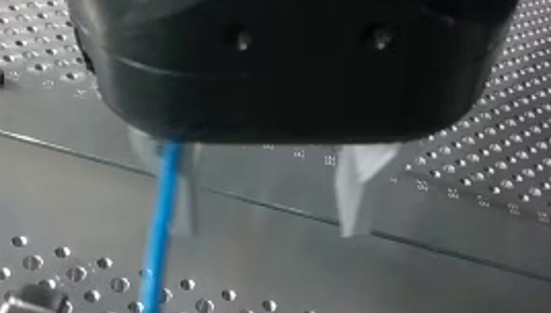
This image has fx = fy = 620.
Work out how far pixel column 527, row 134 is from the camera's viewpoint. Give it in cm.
49.0 centimetres
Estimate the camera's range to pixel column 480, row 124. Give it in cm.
48.0 centimetres
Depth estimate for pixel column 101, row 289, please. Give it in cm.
27.2 centimetres
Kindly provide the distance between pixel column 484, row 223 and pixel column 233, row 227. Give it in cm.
16.1 centimetres
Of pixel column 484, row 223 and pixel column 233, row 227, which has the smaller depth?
pixel column 233, row 227
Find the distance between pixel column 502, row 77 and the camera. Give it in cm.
55.6 centimetres
